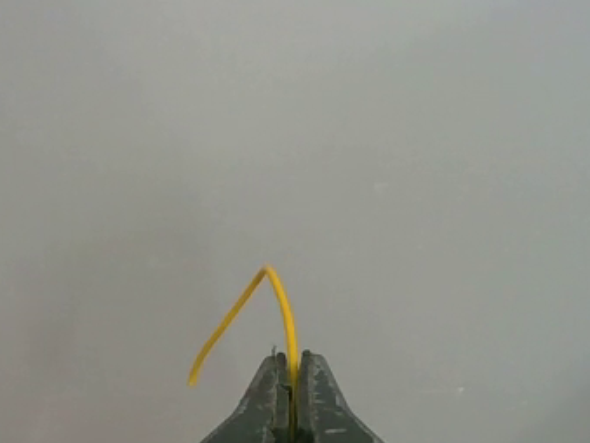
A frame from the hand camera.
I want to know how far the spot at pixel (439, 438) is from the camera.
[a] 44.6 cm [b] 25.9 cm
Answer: [a]
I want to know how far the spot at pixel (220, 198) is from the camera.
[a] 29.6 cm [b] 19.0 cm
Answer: [a]
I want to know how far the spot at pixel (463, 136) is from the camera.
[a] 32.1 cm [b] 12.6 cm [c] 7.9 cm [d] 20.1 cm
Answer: [a]
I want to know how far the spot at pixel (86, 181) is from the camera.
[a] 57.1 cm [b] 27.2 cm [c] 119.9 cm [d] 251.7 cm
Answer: [b]
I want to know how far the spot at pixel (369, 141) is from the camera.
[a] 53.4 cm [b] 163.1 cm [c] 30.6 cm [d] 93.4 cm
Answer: [c]
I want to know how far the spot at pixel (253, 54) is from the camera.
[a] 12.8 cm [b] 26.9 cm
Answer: [b]
